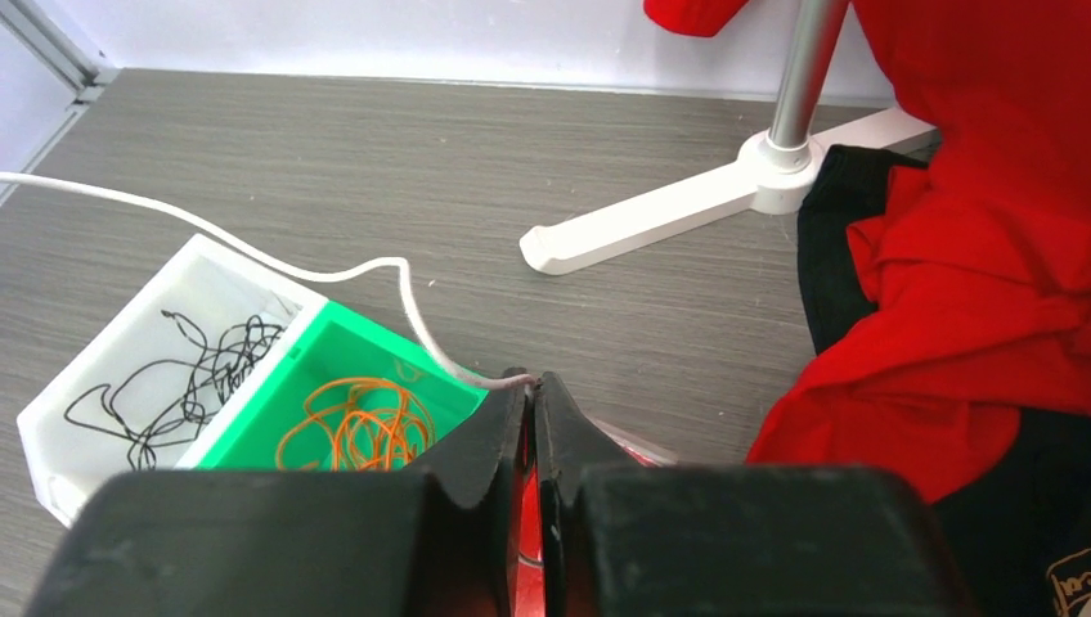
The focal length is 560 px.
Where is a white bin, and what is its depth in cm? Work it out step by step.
Pixel: (214, 288)
Edges: (43, 504), (271, 271)
Size in pixels = sqrt((271 - 43)^2 + (504 - 271)^2) = 326 px
Physical size ≈ 18.8 cm
Distance = focal length * physical size / size in pixels = 560 * 18.8 / 326 = 32.3 cm
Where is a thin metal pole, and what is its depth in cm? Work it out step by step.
Pixel: (812, 64)
Edges: (785, 67), (825, 76)
Size in pixels = sqrt((825 - 785)^2 + (76 - 67)^2) = 41 px
Physical size ≈ 2.3 cm
Distance = focal length * physical size / size in pixels = 560 * 2.3 / 41 = 31.4 cm
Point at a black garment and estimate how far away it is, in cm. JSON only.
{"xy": [1017, 514], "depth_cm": 24.9}
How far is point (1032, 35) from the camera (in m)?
0.24
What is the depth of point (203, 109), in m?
0.56
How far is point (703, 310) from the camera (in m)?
0.36
